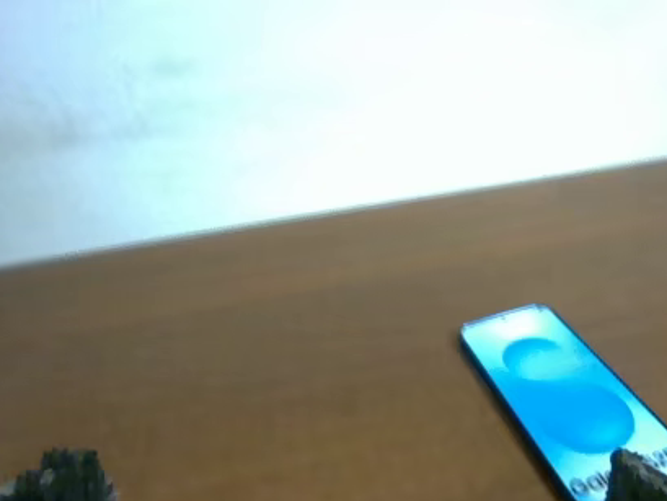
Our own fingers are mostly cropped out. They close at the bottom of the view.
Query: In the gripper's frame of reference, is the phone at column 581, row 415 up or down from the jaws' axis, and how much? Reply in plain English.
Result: The up/down move of the end effector in its own frame that lines it up with the phone at column 581, row 415 is 0.129 m down.
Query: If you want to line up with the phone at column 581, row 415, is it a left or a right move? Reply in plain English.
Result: The lateral correction needed for the phone at column 581, row 415 is to the right.
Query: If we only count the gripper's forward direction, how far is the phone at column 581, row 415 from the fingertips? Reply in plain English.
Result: Counting only the direction the gripper points, the phone at column 581, row 415 is ahead of the jaw tips by 0.179 m.
